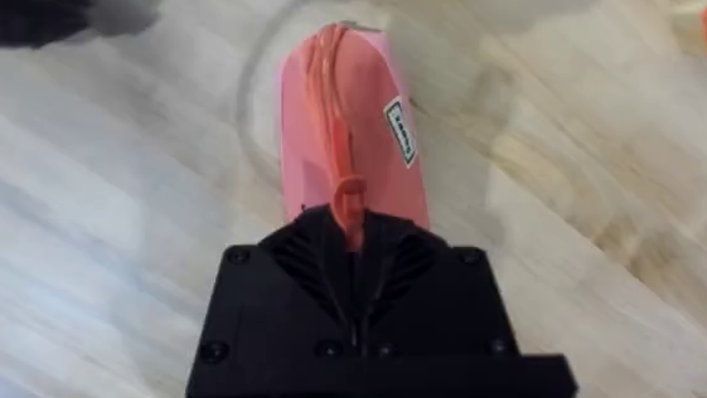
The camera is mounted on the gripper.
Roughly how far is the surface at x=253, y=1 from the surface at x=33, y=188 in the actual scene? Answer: Estimated: 21.6 cm.
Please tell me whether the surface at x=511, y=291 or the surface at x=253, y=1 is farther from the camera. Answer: The surface at x=511, y=291 is the farther one.
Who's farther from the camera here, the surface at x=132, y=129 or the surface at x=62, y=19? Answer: The surface at x=132, y=129, I'd say.
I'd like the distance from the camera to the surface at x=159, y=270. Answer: Estimated at 36.4 cm.
